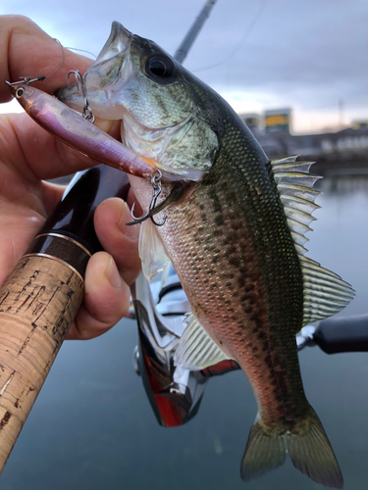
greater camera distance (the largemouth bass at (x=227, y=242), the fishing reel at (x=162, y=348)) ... The fishing reel
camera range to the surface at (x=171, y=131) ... 16 centimeters
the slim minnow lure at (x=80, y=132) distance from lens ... 13 centimeters
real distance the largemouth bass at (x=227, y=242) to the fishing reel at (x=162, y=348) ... 10 centimeters
